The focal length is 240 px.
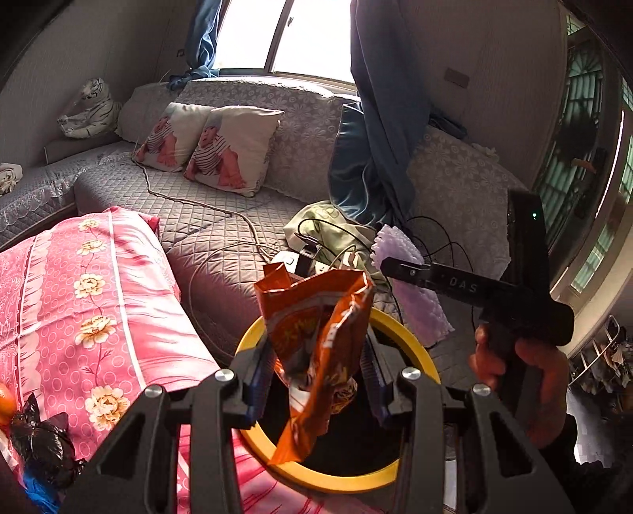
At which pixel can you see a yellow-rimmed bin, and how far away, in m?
(412,348), 0.329 m

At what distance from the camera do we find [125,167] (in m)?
0.856

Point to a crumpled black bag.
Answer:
[44,447]

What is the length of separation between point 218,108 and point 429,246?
1.074 m

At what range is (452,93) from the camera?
79.8 centimetres

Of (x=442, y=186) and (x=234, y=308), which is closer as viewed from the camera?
(x=234, y=308)

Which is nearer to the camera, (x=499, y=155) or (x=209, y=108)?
(x=499, y=155)

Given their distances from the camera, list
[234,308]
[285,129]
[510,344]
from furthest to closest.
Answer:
[285,129] > [234,308] > [510,344]

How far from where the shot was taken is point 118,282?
242mm

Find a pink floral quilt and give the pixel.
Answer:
[99, 308]

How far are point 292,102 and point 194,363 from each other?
107.0 centimetres

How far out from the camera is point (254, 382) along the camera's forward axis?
0.078 m

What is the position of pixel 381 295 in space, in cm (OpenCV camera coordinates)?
(15.7, 6.5, 57.6)

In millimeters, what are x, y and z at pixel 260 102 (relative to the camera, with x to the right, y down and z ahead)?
(-260, -778, 923)

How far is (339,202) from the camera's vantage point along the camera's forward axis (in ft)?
2.488

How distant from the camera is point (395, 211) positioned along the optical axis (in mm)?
718

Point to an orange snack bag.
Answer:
(317,348)

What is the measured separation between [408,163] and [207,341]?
2.700ft

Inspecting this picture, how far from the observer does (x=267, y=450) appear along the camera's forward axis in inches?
6.92

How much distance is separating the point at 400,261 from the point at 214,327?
0.457m

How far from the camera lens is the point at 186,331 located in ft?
0.914
